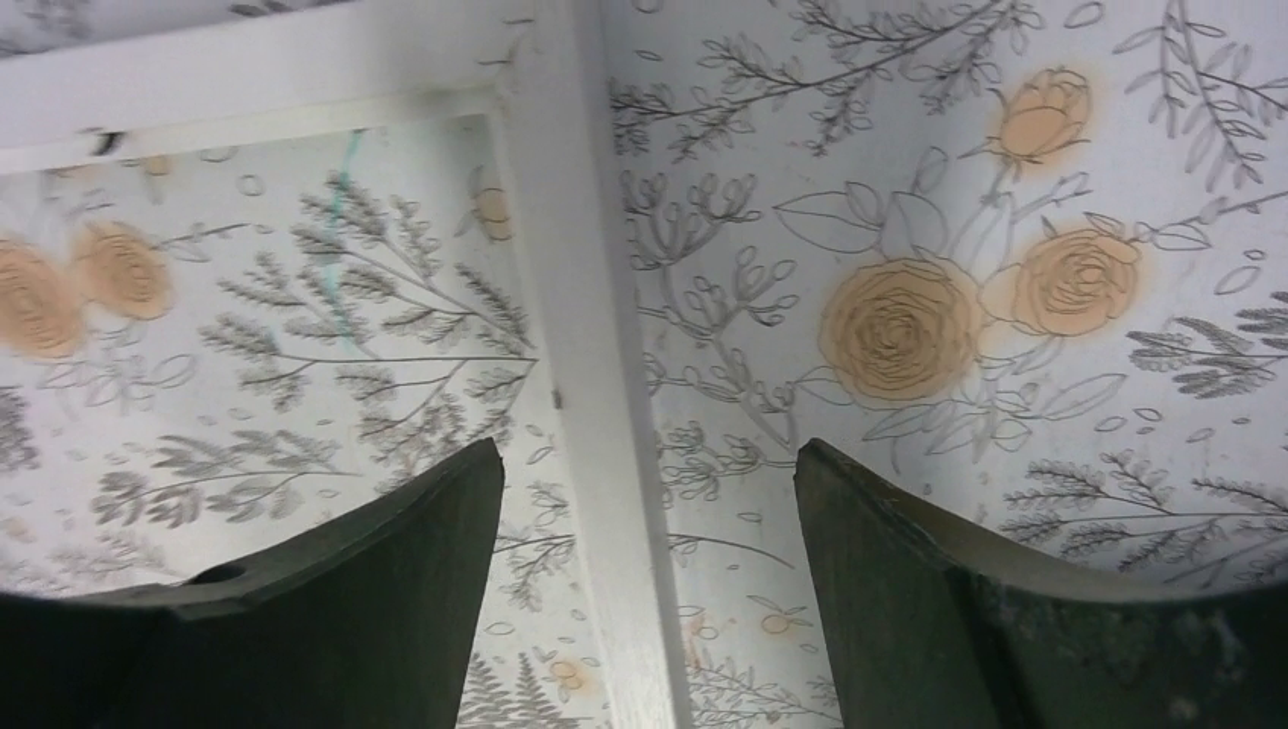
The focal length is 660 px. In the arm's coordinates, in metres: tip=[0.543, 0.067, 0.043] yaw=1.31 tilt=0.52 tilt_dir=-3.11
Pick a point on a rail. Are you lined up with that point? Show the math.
Rail: pixel (585, 304)
Where the gripper would land: (668, 391)
Gap right in the image ≈ -0.020 m
Gap up in the image ≈ 0.027 m
Image right, in the arm's axes = (cos(yaw), sin(yaw)) = (cos(1.31), sin(1.31)) = (0.258, 0.966)
Image up, in the arm's axes = (-sin(yaw), cos(yaw)) = (-0.966, 0.258)
Move = gap right × image right + gap up × image up = -0.020 × (0.258, 0.966) + 0.027 × (-0.966, 0.258) = (-0.031, -0.012) m
New position = tip + move = (0.543, 0.067) + (-0.031, -0.012) = (0.512, 0.055) m
Distance to move = √((-0.031)² + (-0.012)²) = 0.033 m
Lined up (within 0.02 m)? 0.033 ≥ 0.02, so no
